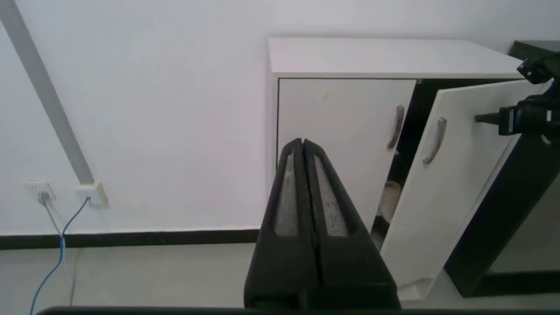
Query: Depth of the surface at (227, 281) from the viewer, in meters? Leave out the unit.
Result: 0.816
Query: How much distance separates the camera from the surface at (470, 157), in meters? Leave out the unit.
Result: 0.489
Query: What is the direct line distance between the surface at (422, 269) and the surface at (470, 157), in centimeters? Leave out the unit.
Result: 32.3
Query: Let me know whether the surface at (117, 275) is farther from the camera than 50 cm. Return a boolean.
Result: True
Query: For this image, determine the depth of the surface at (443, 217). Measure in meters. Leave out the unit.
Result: 0.569
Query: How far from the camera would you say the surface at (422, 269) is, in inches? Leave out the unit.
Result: 26.8
